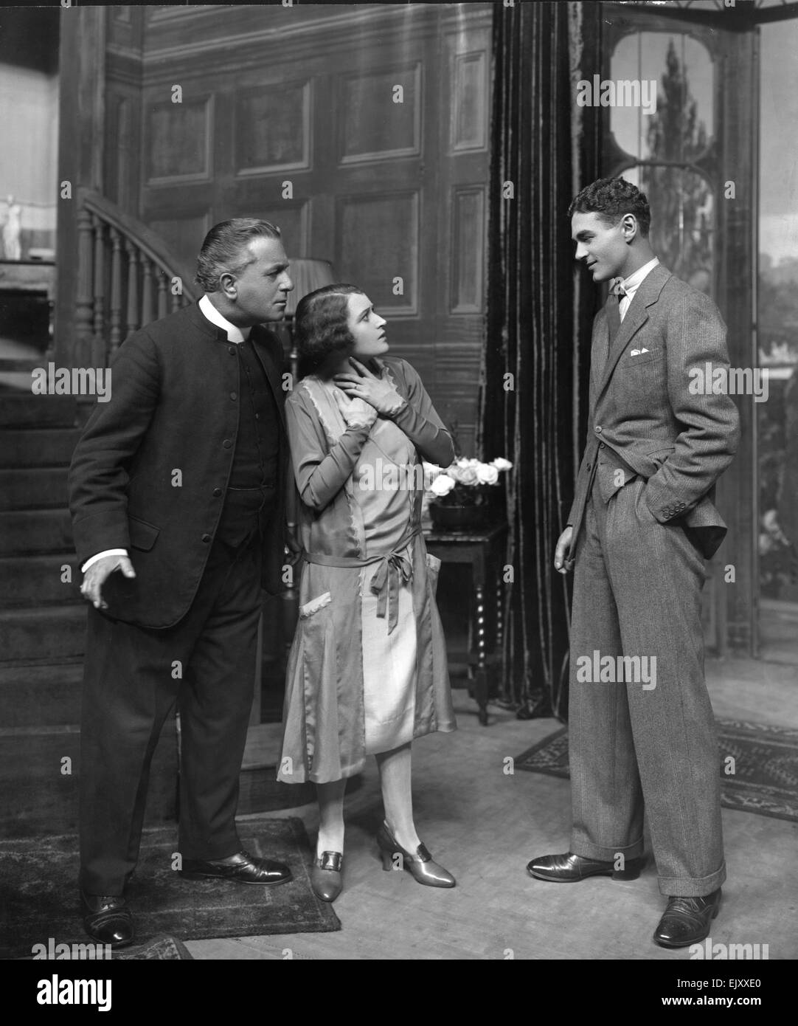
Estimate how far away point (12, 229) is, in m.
5.875
